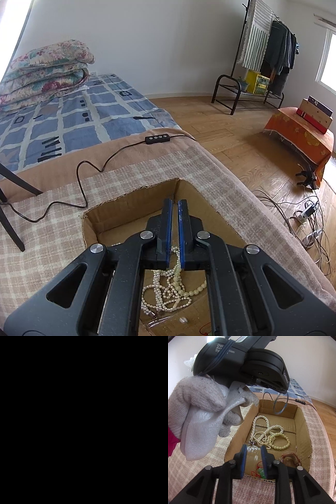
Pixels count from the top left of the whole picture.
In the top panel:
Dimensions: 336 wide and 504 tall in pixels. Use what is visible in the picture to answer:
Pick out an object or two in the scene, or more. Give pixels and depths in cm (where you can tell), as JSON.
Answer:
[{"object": "black cable", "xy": [78, 180]}, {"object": "wooden floor", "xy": [251, 145], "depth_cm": 115.7}, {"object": "box", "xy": [127, 196], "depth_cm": 22.2}]

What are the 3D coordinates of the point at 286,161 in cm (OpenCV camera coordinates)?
(99.2, -4.7, 106.7)

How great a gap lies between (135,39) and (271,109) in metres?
2.30

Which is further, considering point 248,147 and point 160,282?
point 248,147

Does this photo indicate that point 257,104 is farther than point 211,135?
Yes

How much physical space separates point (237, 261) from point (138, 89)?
1639 millimetres

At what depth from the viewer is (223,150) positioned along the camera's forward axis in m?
1.04

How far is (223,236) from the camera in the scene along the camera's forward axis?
0.21m

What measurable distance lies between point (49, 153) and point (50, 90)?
0.56 metres

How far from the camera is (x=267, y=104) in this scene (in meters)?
2.35

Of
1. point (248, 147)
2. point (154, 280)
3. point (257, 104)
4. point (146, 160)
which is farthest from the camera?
point (257, 104)

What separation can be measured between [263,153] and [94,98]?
1.24 m

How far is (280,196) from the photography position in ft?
2.56

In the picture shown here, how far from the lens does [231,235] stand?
199mm

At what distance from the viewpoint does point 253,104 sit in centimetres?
202.4

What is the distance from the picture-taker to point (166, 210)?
10.3cm

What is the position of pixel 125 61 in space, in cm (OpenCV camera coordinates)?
(-39.3, -95.0, 116.8)

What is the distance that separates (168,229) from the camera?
3.30 inches
